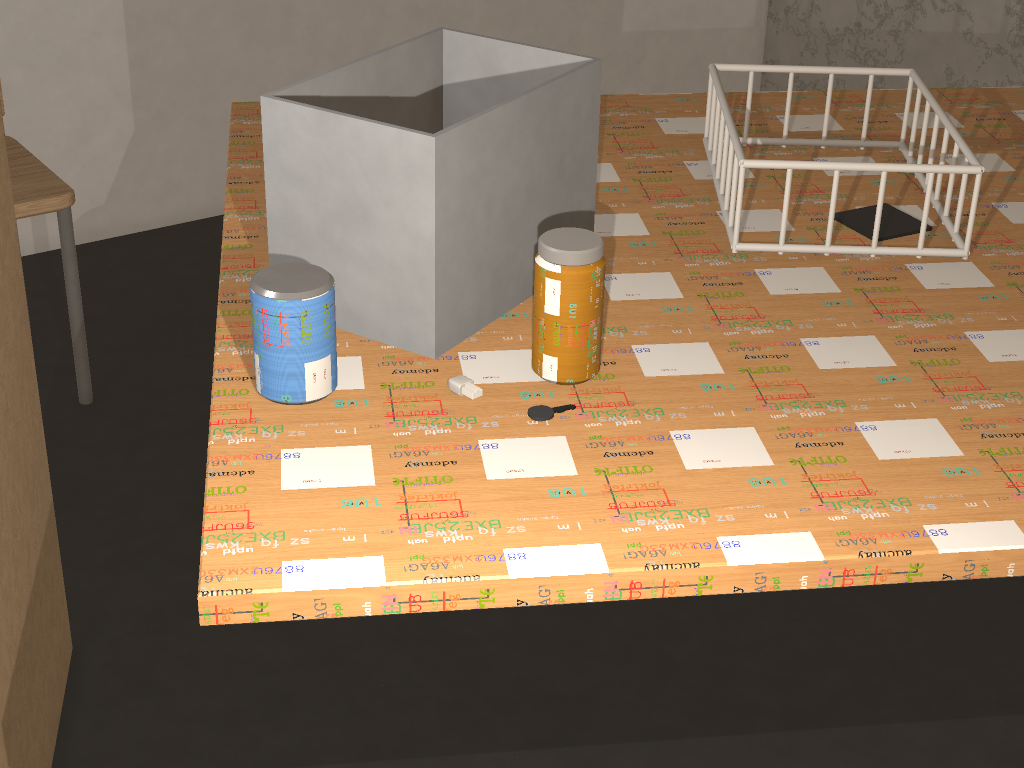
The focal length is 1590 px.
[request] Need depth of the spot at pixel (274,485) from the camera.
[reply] approx. 1.30 m
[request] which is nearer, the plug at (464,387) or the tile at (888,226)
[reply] the plug
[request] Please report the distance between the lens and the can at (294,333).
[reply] approx. 1.39 m
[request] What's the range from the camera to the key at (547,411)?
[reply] approx. 1.42 m
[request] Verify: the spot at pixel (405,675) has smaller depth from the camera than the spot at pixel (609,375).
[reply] no
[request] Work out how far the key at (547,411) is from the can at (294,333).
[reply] approx. 0.23 m
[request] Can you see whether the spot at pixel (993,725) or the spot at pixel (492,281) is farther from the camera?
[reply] the spot at pixel (993,725)
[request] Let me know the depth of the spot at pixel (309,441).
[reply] approx. 1.37 m
